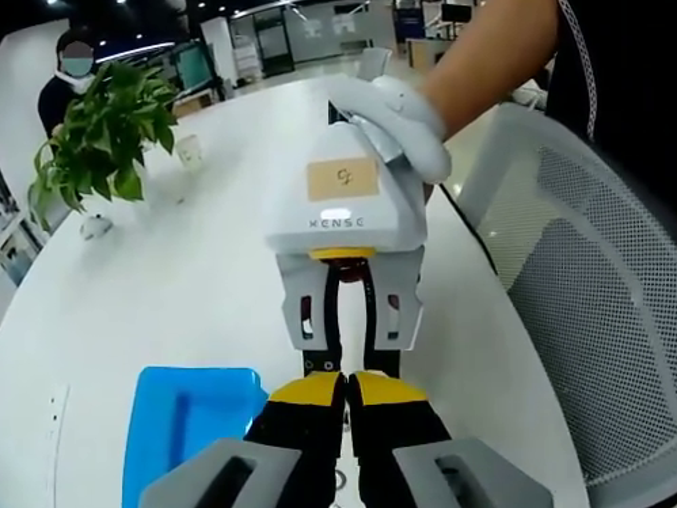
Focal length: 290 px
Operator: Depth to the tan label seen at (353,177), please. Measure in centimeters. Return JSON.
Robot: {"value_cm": 10.0}
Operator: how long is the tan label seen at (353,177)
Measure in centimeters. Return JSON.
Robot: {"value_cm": 2.5}
